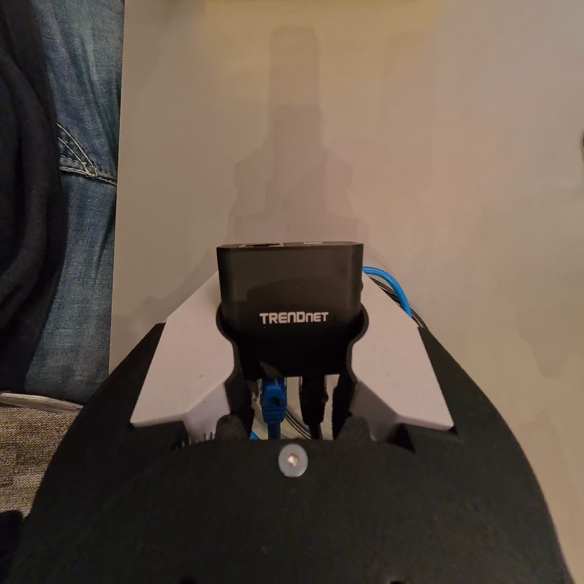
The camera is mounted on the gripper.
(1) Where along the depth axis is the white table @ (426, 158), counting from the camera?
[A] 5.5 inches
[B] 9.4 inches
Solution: [B]
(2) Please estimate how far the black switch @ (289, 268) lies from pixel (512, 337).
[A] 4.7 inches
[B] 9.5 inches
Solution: [B]
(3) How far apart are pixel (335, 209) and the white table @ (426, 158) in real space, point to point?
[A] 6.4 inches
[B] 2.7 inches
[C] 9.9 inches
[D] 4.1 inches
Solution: [D]
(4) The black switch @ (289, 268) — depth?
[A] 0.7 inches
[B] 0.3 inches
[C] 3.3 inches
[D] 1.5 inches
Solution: [C]
